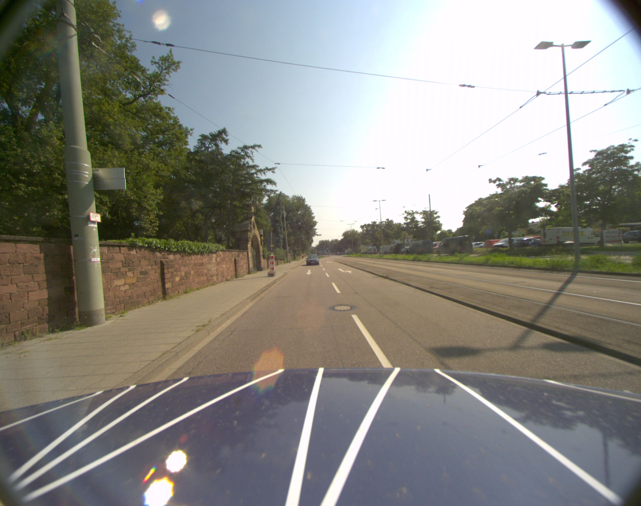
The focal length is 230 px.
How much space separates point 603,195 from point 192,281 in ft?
114

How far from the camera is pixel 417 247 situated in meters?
40.8

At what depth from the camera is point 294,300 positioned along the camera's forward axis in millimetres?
8059

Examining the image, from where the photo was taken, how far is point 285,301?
7.96 metres

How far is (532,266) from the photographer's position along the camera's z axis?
11.4 m

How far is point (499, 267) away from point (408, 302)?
9.62 meters

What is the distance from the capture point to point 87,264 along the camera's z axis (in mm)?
4939

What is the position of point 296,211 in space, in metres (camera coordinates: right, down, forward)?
(-6.36, -10.89, 55.99)

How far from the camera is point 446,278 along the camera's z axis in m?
11.0

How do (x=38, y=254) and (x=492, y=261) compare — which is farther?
(x=492, y=261)

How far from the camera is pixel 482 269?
43.5 feet

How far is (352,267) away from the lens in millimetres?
22767

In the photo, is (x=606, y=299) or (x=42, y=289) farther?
(x=606, y=299)

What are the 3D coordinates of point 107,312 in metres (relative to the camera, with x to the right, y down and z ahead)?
(-5.57, 1.50, 5.86)

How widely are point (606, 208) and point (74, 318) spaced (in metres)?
37.2

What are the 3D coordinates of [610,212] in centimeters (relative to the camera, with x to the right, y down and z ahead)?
(2766, -412, 2157)

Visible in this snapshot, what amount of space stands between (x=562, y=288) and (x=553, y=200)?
72.1ft

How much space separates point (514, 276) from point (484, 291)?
4015mm

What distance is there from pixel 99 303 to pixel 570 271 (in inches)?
641

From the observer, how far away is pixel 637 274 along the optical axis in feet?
25.1

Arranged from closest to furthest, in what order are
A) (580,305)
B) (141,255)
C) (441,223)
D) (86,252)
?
(86,252)
(580,305)
(141,255)
(441,223)

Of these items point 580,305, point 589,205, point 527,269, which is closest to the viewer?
point 580,305

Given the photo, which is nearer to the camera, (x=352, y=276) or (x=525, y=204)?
(x=352, y=276)
